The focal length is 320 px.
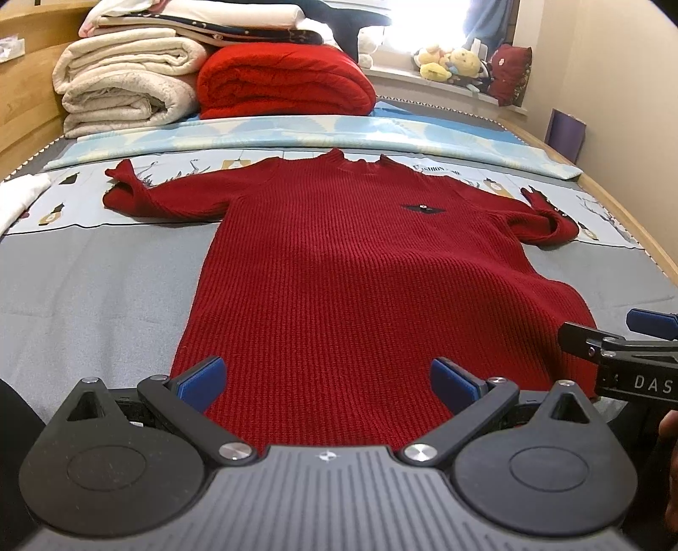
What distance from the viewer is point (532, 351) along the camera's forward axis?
27.1cm

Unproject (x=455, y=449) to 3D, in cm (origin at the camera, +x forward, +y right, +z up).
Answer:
(6.2, 2.9, -3.8)

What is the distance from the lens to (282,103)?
87.2 centimetres

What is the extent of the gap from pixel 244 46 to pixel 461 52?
1.14m

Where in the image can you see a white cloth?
[17,199]

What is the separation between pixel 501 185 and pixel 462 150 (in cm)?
20.3

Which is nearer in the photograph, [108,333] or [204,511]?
[204,511]

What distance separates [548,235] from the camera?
1.547ft

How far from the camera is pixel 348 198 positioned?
0.45 meters

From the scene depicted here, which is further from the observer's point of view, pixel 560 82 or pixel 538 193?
pixel 560 82

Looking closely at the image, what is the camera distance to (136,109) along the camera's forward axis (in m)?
0.77

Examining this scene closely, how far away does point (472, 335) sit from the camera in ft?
0.93

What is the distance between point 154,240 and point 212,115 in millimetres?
705

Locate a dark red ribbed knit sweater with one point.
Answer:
[339, 263]

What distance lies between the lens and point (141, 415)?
8.0 cm

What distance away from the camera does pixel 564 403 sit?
0.243 feet

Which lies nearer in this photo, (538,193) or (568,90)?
(538,193)

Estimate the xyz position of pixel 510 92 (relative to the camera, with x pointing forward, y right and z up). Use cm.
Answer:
(122.6, 93.1, 99.7)

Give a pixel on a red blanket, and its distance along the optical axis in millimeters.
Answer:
(284, 81), 806 millimeters

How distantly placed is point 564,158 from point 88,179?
1545 mm
